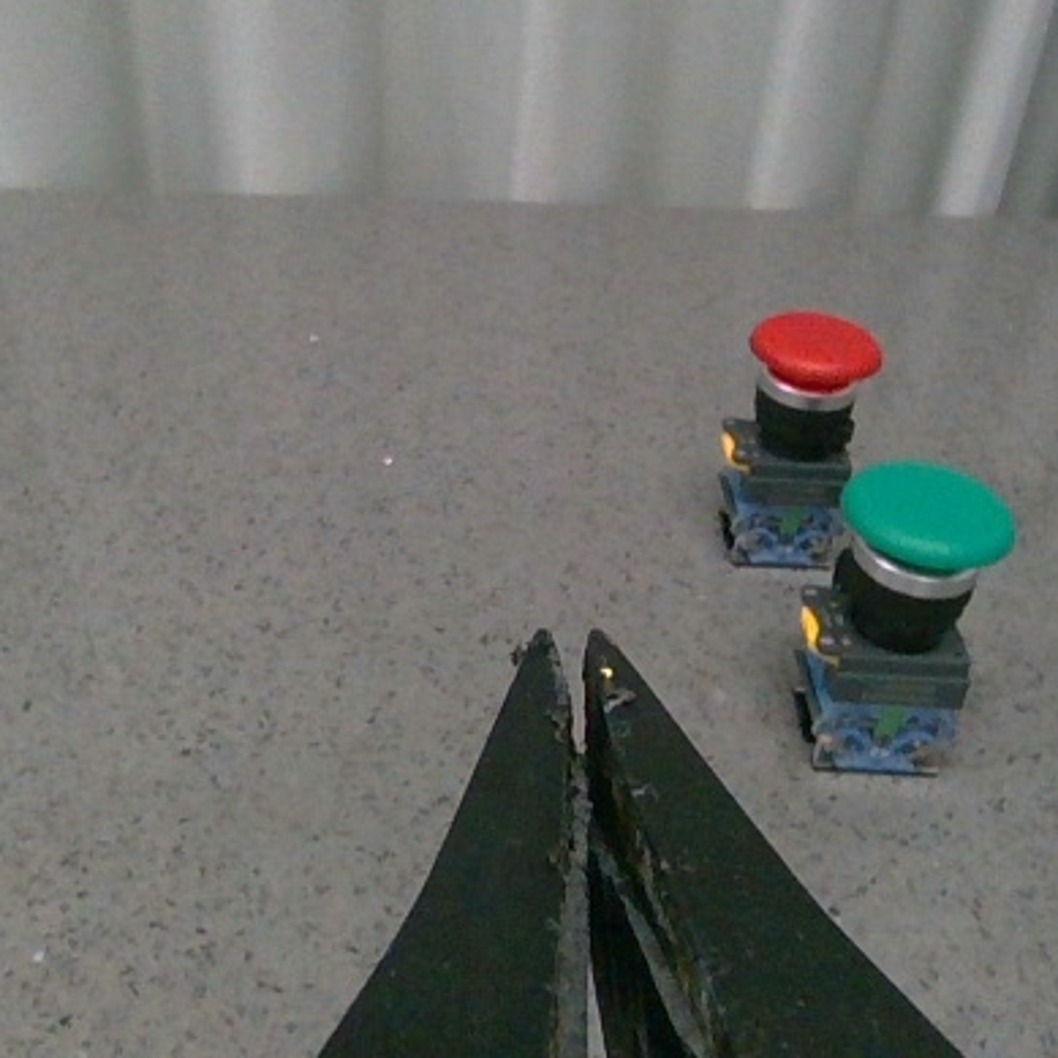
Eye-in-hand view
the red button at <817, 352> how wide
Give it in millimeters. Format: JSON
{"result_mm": 35}

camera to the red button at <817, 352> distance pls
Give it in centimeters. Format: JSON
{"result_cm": 31.2}

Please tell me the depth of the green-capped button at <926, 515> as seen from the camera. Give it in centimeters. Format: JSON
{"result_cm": 23.4}

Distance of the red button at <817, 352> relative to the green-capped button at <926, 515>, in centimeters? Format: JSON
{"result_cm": 8.8}

